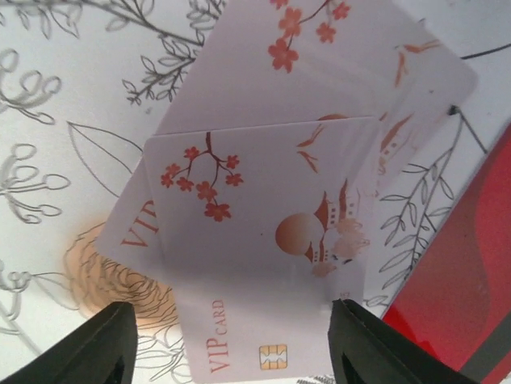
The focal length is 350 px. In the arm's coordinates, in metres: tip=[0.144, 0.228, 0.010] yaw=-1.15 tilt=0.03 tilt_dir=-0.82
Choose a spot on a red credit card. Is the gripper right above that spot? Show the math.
Red credit card: pixel (481, 302)
Spot straight below the gripper: (236, 304)
Offset right in the image ≈ 0.074 m
Offset up in the image ≈ -0.002 m
Image right, in the arm's axes = (cos(yaw), sin(yaw)) = (cos(-1.15), sin(-1.15)) = (0.408, -0.913)
Image up, in the arm's axes = (-sin(yaw), cos(yaw)) = (0.913, 0.408)
Move = offset right × image right + offset up × image up = 0.074 × (0.408, -0.913) + (-0.002) × (0.913, 0.408) = (0.028, -0.068) m
Target = tip + move = (0.144, 0.228) + (0.028, -0.068) = (0.172, 0.160) m
Length of the move = √(0.028² + (-0.068)²) = 0.074 m
Lined up (within 0.02 m)? 0.074 ≥ 0.02, so no
